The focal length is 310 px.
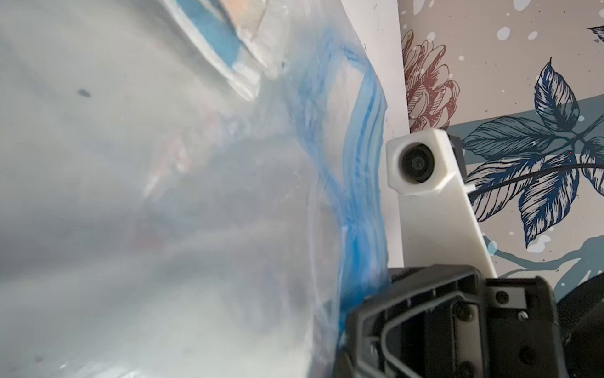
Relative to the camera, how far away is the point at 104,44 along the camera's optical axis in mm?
113

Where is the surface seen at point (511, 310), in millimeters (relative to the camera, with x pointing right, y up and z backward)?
(98, -53, -136)

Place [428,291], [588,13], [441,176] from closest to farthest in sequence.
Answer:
[428,291] < [441,176] < [588,13]

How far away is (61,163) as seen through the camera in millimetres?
100

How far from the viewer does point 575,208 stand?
0.535 m

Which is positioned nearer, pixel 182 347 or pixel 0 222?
pixel 0 222

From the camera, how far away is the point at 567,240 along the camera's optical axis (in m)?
0.545

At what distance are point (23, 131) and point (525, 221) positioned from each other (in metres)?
0.719

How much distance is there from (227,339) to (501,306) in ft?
0.434

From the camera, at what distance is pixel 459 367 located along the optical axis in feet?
0.420

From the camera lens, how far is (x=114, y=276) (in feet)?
0.368

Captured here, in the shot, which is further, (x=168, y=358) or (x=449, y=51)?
(x=449, y=51)

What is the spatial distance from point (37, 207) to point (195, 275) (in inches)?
2.48

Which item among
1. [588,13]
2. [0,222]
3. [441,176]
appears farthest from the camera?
[588,13]

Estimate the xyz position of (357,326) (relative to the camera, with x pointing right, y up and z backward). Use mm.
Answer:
(17, -39, -94)

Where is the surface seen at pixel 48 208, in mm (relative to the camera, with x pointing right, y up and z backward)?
(-73, -5, -97)

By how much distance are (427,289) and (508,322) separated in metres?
0.052

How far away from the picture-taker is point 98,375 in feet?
0.348

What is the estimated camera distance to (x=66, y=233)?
0.100 metres

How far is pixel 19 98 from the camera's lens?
3.65 inches

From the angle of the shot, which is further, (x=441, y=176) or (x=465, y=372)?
(x=441, y=176)

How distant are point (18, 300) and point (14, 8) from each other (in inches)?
2.97

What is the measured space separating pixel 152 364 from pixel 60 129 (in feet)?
0.273
